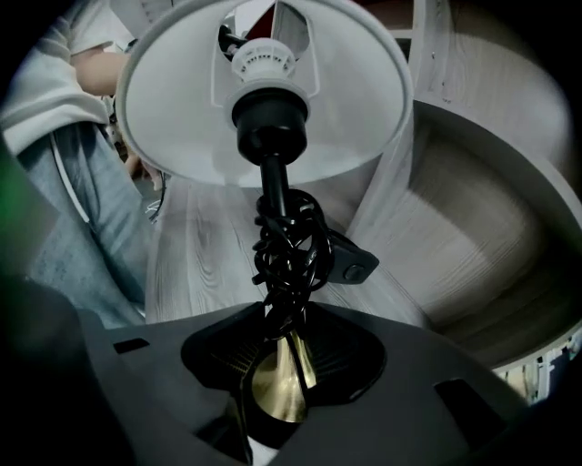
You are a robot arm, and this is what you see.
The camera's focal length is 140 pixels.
Range to point x=221, y=188?
A: 0.462 m
B: 0.223 m

A

Range to point x=240, y=251?
A: 0.185 m
B: 0.281 m

B

Range to point x=196, y=217?
A: 0.713 m
B: 3.145 m
C: 1.497 m
D: 0.339 m

D

Range to point x=401, y=234?
A: 0.224 m
B: 0.937 m
C: 0.458 m

A

